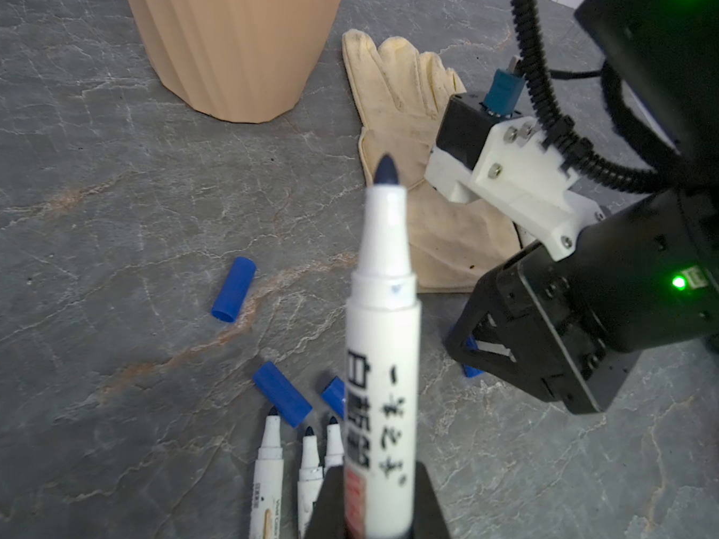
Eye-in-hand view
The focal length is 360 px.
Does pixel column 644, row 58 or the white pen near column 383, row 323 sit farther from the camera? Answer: pixel column 644, row 58
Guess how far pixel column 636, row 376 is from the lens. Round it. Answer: 0.30 meters
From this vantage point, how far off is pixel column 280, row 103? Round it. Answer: 0.26 meters
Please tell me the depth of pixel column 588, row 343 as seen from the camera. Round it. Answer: 0.16 meters
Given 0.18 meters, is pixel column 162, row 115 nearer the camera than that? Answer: no
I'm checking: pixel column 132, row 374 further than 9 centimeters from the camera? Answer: yes
